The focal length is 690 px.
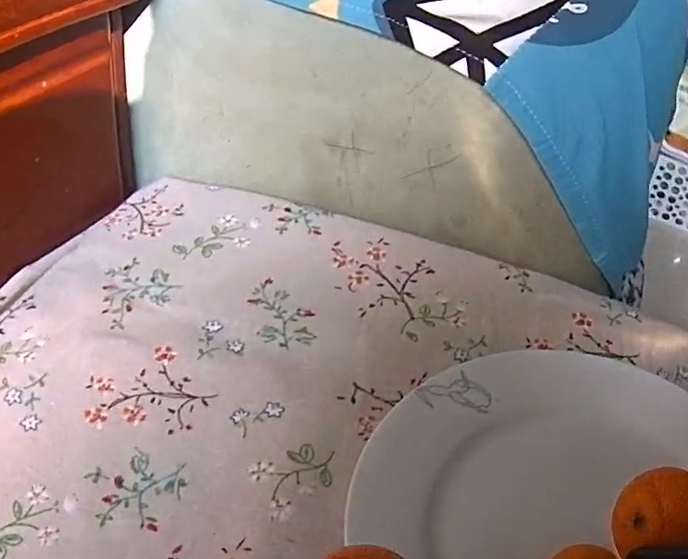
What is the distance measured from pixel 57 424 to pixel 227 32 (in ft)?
0.78

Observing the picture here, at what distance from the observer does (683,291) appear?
3.471ft

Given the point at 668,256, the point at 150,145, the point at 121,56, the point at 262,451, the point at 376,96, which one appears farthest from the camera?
the point at 668,256

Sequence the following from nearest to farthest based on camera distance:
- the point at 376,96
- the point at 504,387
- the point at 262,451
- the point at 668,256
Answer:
the point at 262,451, the point at 504,387, the point at 376,96, the point at 668,256

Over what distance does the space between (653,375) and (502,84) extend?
0.16m

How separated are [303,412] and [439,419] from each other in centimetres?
5.9

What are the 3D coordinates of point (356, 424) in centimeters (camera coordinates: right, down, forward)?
(0.5, 6.2, 29.1)

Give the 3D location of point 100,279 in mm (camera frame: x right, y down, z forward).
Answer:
(-132, -4, 360)

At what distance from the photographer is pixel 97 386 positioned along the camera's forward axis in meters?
0.30

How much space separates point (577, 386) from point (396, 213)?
0.15 meters

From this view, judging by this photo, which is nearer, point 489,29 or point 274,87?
point 489,29

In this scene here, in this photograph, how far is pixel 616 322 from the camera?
0.35 metres

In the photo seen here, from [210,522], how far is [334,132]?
232 millimetres

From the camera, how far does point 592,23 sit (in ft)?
1.00

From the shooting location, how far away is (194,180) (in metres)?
0.45

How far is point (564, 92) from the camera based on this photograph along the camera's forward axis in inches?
12.78

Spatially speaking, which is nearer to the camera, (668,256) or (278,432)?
(278,432)

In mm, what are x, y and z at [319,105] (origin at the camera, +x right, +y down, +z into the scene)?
(-14, -101, 387)

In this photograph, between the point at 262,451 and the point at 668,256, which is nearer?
the point at 262,451

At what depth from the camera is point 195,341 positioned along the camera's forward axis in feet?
1.07

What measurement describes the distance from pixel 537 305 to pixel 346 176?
0.437ft

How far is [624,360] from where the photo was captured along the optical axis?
0.33m

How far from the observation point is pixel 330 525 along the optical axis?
0.818 ft
